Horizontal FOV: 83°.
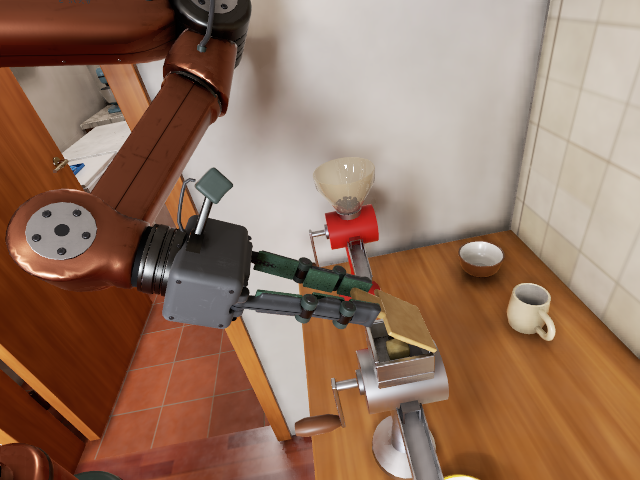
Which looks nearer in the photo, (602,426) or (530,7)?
(602,426)

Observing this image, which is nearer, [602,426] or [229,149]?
[602,426]

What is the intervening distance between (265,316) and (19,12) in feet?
2.885

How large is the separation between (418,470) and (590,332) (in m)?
0.502

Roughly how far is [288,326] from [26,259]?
91.5 centimetres

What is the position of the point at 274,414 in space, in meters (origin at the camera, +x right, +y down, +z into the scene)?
(-0.174, 0.668, 1.385)

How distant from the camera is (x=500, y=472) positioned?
0.540m

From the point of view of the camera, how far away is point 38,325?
1419 mm

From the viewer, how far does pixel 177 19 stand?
447 millimetres

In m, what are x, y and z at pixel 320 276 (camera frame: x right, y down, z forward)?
(0.001, 0.039, 0.386)

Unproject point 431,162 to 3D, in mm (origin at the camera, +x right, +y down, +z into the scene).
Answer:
(268, -186, 869)

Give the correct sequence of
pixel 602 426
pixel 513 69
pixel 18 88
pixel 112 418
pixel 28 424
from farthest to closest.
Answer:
1. pixel 112 418
2. pixel 18 88
3. pixel 28 424
4. pixel 513 69
5. pixel 602 426

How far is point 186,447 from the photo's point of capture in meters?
1.548

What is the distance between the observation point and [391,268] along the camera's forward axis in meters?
0.941

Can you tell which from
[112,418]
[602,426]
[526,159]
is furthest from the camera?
[112,418]

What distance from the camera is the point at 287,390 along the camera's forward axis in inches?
52.46

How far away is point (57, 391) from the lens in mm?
1448

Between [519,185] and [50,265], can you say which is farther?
[519,185]

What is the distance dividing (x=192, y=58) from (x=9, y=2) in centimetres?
17.9

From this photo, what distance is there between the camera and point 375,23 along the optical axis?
690 millimetres

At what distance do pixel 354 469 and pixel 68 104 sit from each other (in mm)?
3388

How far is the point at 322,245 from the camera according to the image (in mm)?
975

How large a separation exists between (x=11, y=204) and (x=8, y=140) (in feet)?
0.885
